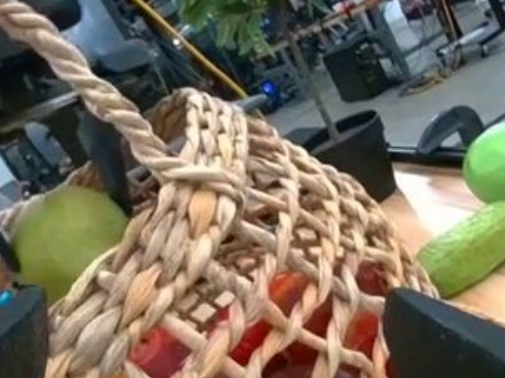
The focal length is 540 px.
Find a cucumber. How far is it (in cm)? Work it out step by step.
Position in the image: (477, 245)
Opposite edges: (465, 220), (496, 269)
Size in pixels = sqrt((496 - 465)**2 + (269 - 220)**2) = 58 px
Real size ~ 4.6 cm
Depth = focal length * real size / size in pixels = 540 * 4.6 / 58 = 42.8 cm
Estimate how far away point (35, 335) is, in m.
0.09
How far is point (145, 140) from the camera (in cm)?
20.6
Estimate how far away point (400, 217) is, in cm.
61.6
